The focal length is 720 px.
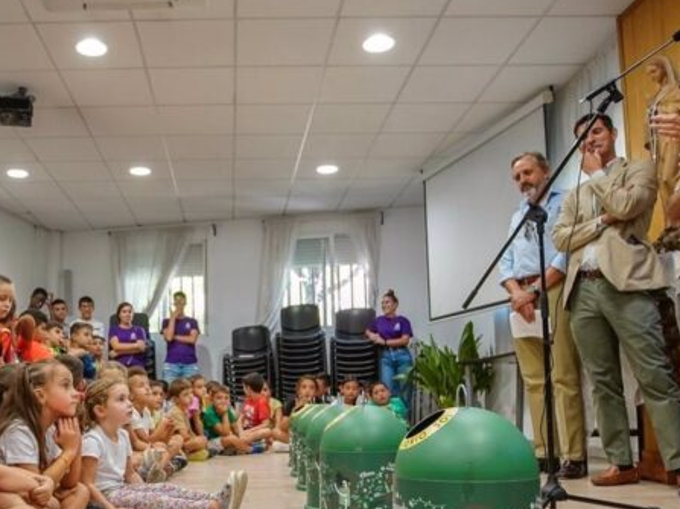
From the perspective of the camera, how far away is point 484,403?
284 inches

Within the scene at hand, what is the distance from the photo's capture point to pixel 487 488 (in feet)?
4.45

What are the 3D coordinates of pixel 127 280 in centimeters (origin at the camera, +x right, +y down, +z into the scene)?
(-307, 37, 991)

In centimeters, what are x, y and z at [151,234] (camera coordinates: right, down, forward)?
(-271, -27, 997)

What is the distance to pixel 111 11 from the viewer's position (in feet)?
14.0

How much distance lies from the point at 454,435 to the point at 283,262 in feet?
27.9

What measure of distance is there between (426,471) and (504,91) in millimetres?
5055

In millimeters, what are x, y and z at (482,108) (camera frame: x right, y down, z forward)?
(1108, -1155, 6377)

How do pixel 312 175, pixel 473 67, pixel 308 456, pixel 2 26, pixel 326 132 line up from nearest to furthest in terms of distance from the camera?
pixel 308 456 → pixel 2 26 → pixel 473 67 → pixel 326 132 → pixel 312 175

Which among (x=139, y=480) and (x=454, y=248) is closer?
(x=139, y=480)

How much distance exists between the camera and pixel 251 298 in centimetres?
986

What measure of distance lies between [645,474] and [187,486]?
2431 millimetres

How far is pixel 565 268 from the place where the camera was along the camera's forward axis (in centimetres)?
403

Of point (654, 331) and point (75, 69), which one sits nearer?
point (654, 331)

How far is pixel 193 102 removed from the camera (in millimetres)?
5710

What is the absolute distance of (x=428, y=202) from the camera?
8050mm

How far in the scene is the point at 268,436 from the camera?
6779 millimetres

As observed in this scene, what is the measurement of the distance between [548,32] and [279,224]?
535cm

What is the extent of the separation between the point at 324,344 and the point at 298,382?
997 mm

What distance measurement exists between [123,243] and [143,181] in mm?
2506

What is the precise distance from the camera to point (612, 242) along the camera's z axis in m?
3.63

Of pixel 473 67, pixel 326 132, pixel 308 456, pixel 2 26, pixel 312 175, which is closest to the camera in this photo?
pixel 308 456

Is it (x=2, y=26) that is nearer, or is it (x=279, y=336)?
(x=2, y=26)
